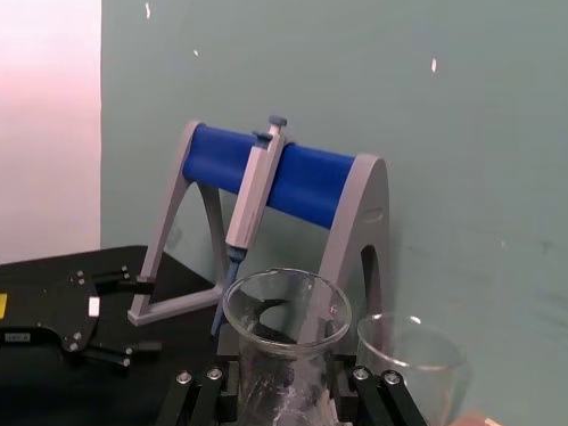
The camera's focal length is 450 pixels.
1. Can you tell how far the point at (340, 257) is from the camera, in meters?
Around 0.390 m.
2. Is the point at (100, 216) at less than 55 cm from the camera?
no
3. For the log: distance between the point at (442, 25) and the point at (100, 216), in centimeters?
Roughly 93.7 cm.
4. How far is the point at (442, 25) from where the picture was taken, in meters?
0.423 m or so.
